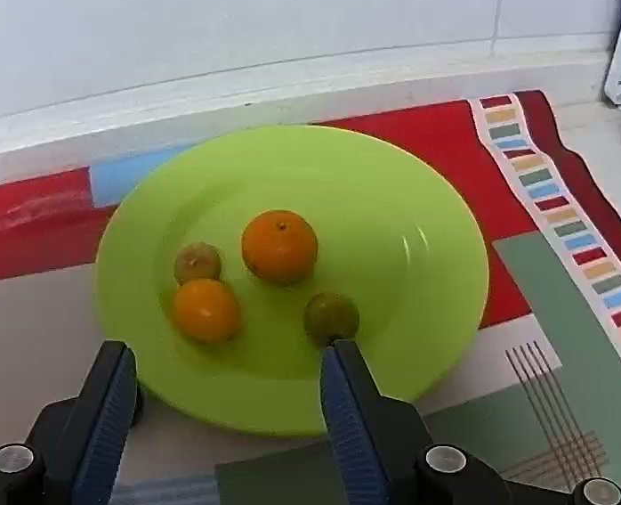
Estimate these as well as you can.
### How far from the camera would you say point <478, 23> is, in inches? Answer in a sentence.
The camera sees point <478, 23> at a depth of 14.6 inches.

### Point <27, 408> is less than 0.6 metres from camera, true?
yes

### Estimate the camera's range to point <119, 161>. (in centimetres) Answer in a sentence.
From the viewpoint of this photo, point <119, 161> is 35.1 centimetres away.

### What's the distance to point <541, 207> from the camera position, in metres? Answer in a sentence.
The estimated depth of point <541, 207> from the camera is 0.349 metres.

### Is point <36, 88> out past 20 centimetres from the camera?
yes

